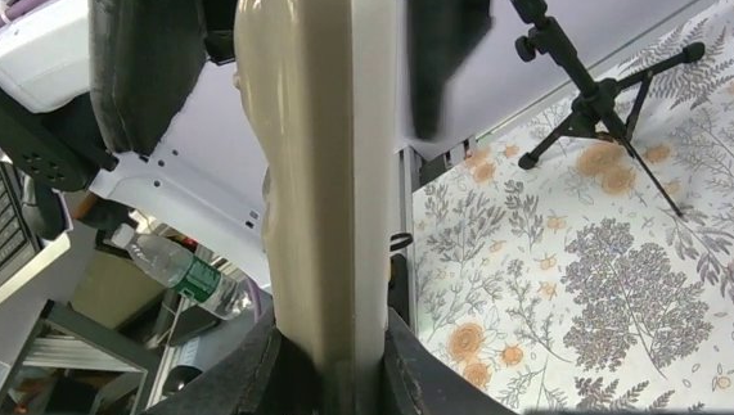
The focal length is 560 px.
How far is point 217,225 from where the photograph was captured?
480 mm

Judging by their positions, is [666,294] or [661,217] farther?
[661,217]

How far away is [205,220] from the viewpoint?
474mm

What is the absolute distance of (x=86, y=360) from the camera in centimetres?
229.5

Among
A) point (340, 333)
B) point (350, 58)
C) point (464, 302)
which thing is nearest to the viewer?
point (350, 58)

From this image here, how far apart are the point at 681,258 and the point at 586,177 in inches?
5.46

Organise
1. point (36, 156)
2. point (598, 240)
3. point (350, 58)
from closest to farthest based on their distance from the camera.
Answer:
point (350, 58) → point (36, 156) → point (598, 240)

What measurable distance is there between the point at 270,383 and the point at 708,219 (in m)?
0.447

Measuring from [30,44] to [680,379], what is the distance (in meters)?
0.477

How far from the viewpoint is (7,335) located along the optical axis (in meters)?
1.943

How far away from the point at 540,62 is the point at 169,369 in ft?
2.531

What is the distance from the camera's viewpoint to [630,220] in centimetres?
48.8

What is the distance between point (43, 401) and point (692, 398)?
289.6 cm

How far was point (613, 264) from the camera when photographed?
0.472 m

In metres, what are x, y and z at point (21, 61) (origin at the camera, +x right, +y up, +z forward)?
(-0.221, 0.094, 0.348)

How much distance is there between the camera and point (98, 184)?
43.8cm

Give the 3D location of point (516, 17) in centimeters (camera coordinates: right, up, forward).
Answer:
(17.8, 22.7, 69.2)

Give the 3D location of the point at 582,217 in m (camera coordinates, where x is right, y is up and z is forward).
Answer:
(0.199, -0.010, 0.525)

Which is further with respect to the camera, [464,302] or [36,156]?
[464,302]

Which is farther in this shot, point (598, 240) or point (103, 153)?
point (598, 240)

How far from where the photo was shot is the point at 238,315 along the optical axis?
0.874 metres

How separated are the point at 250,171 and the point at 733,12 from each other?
62.2 cm

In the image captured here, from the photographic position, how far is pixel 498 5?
0.684 m
